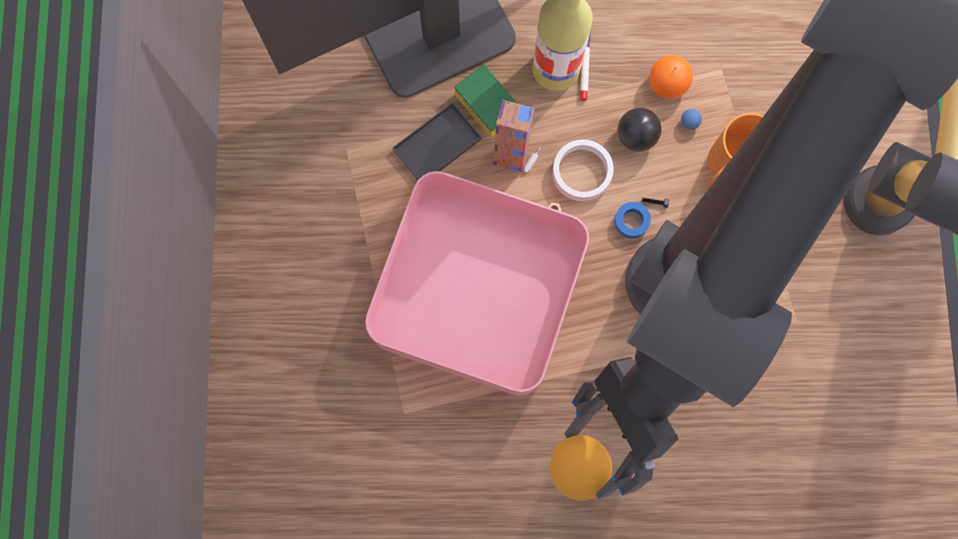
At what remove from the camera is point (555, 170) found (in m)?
1.57

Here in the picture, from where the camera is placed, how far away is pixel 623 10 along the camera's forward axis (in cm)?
164.8

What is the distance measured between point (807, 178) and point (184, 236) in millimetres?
889

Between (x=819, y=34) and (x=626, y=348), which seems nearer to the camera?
(x=819, y=34)

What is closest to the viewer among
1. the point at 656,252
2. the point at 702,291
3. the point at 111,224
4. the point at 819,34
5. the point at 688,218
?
the point at 819,34

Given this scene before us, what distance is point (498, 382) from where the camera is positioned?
145.4 cm

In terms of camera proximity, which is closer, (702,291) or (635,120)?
(702,291)

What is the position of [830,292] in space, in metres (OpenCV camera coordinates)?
(0.539, 0.035, 1.558)

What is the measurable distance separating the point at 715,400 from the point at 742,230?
0.69m

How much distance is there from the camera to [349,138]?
63.18 inches

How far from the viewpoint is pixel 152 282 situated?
127.0 centimetres

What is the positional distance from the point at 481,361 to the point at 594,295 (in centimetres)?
20.1

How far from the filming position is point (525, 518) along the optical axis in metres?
1.49

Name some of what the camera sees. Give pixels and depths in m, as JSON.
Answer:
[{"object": "bolt", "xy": [656, 201], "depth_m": 1.576}]

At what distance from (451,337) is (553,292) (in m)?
0.17

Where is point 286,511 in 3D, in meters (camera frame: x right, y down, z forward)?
(-0.283, 0.356, 1.492)

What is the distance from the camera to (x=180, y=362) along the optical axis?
1388 millimetres

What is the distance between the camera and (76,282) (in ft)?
7.64
